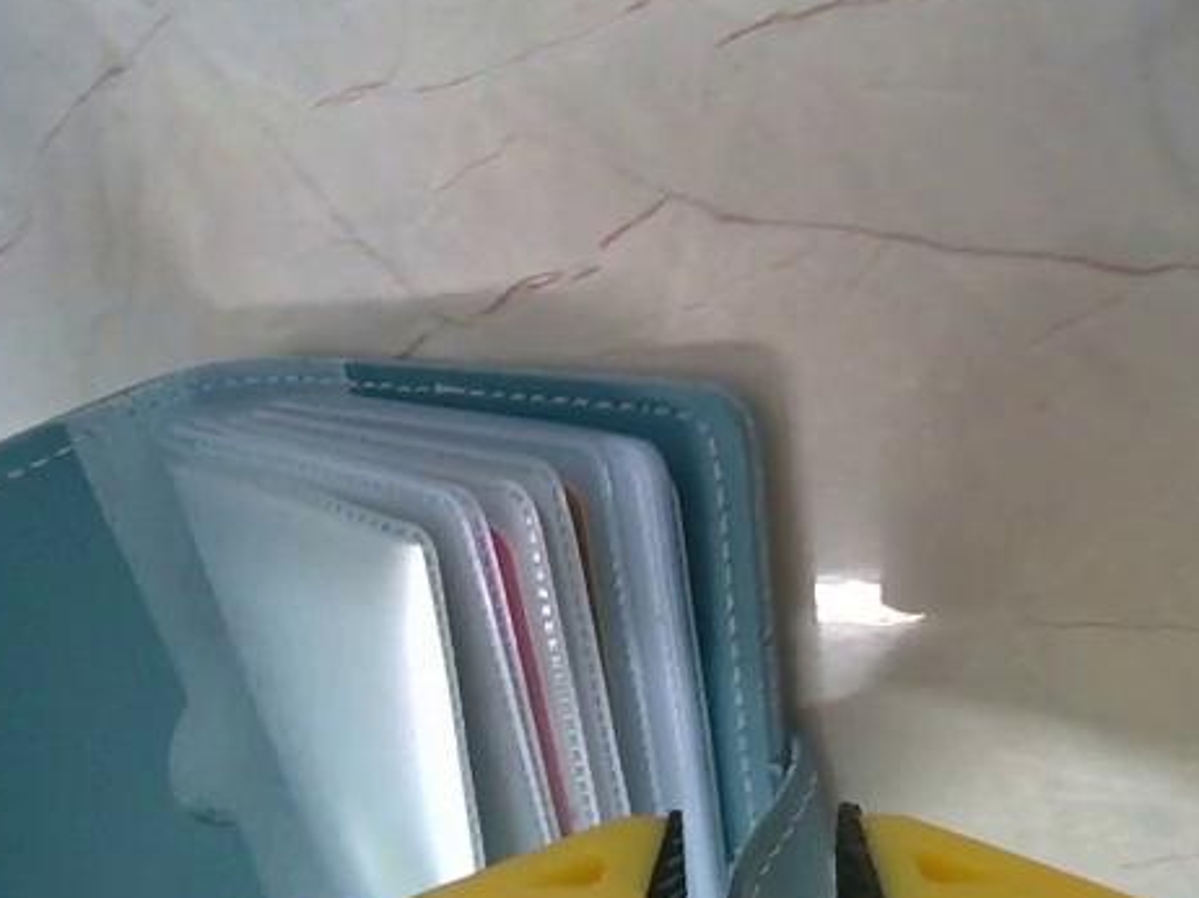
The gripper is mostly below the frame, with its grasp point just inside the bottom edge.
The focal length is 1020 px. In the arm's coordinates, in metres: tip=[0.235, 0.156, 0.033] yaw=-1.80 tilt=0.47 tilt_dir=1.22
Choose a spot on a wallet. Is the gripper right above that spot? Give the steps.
Wallet: at (302, 637)
Spot straight below the gripper: (861, 716)
Gap right in the image ≈ -0.059 m
Gap up in the image ≈ 0.008 m
Image right, in the arm's axes = (cos(yaw), sin(yaw)) = (cos(-1.80), sin(-1.80)) = (-0.227, -0.974)
Image up, in the arm's axes = (-sin(yaw), cos(yaw)) = (0.974, -0.227)
Move = gap right × image right + gap up × image up = -0.059 × (-0.227, -0.974) + 0.008 × (0.974, -0.227) = (0.021, 0.056) m
New position = tip + move = (0.235, 0.156) + (0.021, 0.056) = (0.256, 0.212) m
Distance to move = √(0.021² + 0.056²) = 0.060 m
Lined up (within 0.02 m)? 0.060 ≥ 0.02, so no
